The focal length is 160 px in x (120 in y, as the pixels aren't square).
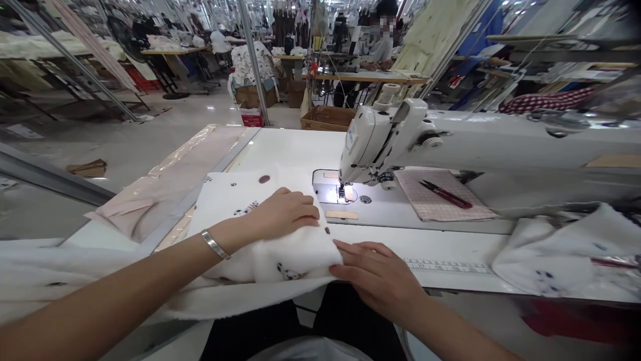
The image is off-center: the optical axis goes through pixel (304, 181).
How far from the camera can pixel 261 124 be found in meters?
1.87

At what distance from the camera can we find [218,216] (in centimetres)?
29.8

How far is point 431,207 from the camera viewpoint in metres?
0.32

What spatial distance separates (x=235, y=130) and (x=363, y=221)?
52.9 cm

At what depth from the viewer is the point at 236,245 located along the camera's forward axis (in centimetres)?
19.5

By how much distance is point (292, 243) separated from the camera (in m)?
0.24

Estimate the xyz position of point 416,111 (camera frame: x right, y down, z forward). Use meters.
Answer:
(0.087, -0.072, 0.122)

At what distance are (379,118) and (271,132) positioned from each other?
434 millimetres

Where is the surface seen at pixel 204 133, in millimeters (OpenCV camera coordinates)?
(-329, -207, 519)

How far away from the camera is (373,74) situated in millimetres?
1429

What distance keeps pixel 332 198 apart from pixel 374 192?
3.90 inches

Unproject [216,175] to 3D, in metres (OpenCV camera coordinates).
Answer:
(-0.207, -0.018, 0.372)

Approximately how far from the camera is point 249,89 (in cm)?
212.4

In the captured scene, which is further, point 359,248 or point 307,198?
point 307,198

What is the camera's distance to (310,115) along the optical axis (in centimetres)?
142.6

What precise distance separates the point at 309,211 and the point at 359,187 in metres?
0.17

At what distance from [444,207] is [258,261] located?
14.35 inches

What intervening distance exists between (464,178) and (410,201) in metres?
0.17

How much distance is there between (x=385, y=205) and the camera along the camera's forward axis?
0.33 m
